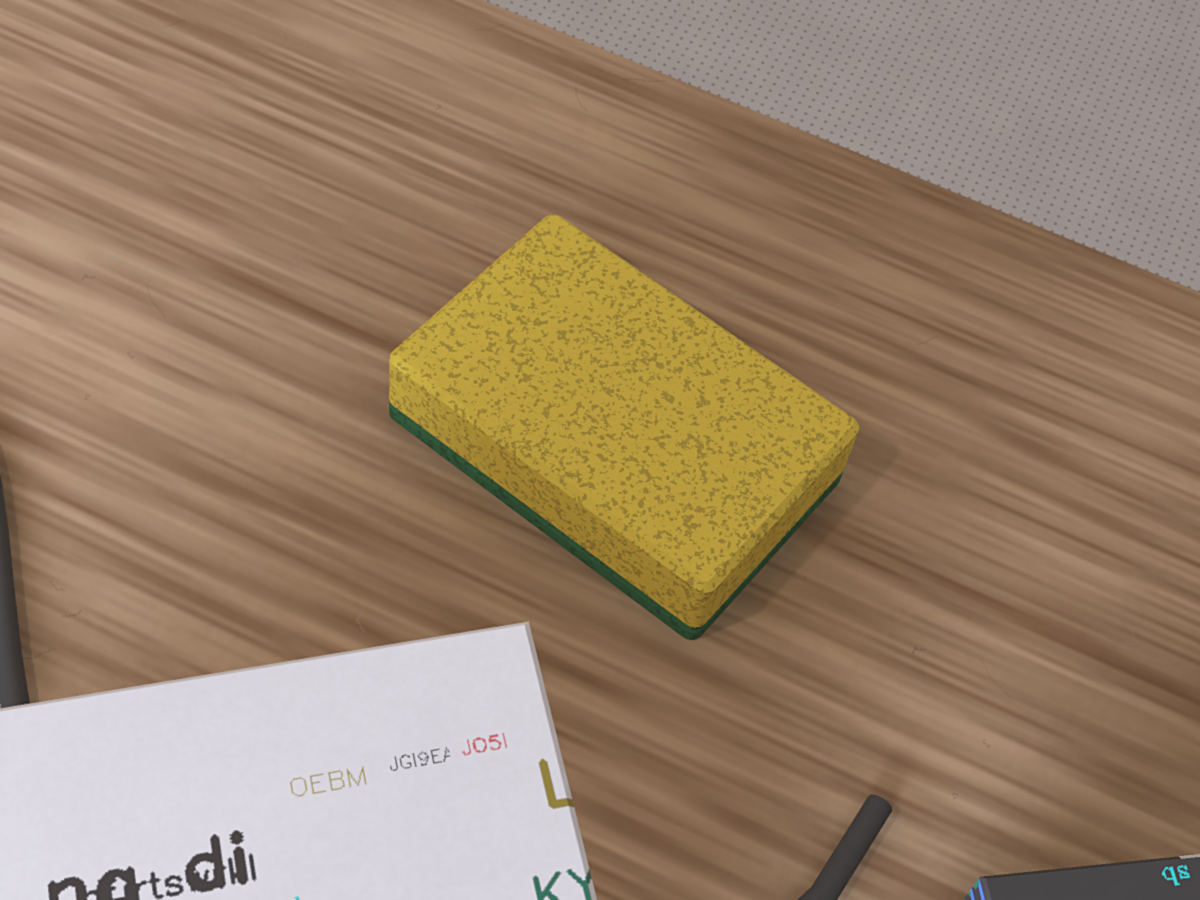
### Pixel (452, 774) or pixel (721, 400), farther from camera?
That would be pixel (721, 400).

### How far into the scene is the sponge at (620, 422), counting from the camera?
509 millimetres.

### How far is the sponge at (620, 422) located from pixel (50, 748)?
Estimated: 281 millimetres.

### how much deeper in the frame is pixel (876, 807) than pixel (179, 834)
Something like 243 millimetres.

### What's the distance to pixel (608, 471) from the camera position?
Close to 500 millimetres.

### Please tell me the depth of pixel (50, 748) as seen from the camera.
About 241 millimetres.

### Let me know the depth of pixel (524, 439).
About 503 millimetres from the camera.

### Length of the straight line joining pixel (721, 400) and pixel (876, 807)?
Roughly 113 millimetres in a straight line.

